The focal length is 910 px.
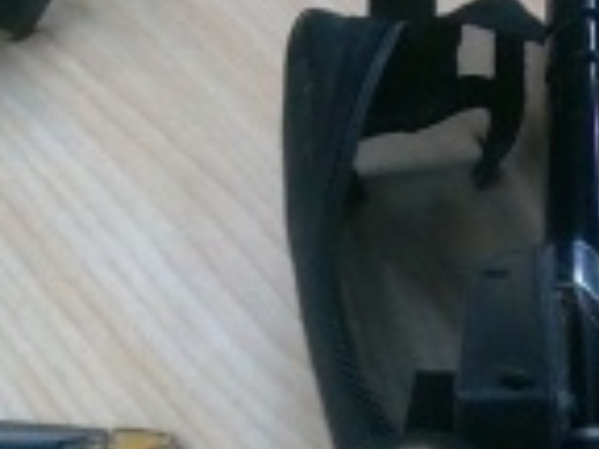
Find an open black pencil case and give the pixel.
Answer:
(343, 164)

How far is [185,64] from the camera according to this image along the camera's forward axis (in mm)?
307

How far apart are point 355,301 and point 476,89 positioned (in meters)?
0.067

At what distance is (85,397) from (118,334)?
0.061ft

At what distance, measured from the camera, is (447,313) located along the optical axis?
234 millimetres

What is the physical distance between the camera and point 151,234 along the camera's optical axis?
262mm

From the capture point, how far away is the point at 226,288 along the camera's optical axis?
0.248 meters

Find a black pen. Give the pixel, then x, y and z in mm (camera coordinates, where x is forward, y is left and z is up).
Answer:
(596, 143), at (129, -44, 12)

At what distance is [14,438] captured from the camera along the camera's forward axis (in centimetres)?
20.8

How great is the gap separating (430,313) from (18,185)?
12.2 centimetres

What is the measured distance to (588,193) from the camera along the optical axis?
0.406ft

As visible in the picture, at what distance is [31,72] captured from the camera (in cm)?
30.7

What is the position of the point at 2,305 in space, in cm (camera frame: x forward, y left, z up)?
(24.9, 7.3, -2.1)

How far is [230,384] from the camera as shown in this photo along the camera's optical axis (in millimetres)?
228

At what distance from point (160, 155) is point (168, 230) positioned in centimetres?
2.9

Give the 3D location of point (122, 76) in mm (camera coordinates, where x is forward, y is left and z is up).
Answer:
(305, 52, 45)
